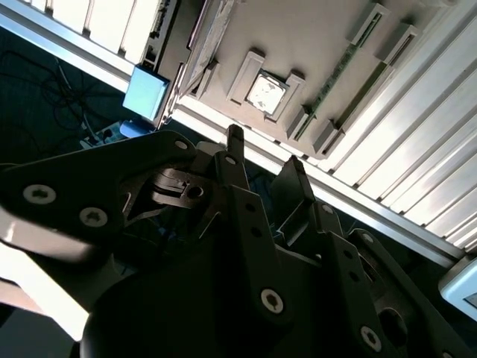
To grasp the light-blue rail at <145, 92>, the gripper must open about 2.1 cm.
